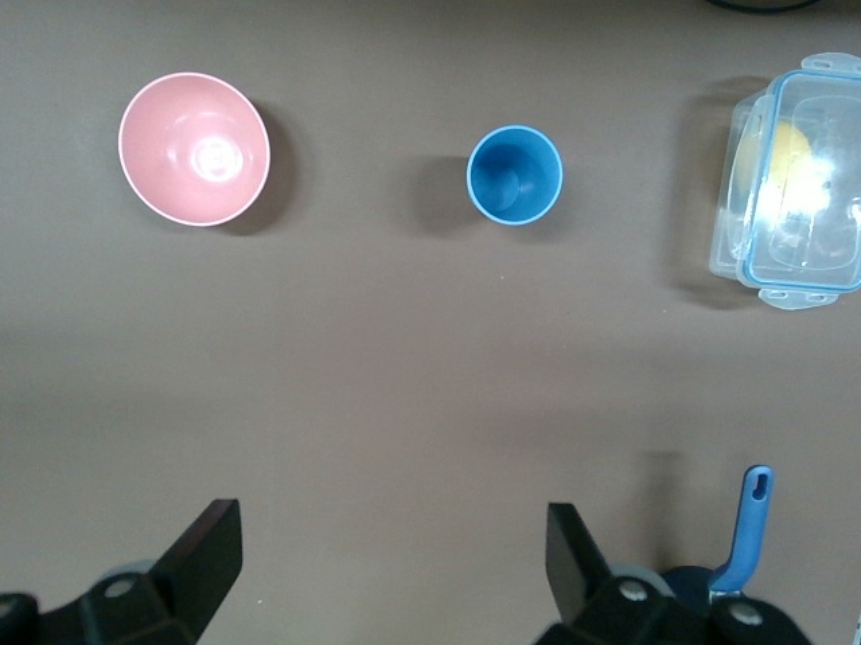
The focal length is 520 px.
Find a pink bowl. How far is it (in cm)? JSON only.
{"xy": [193, 135], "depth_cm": 51.4}
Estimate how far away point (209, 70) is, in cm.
51.5
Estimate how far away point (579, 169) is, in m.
0.553
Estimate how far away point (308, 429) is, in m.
0.581
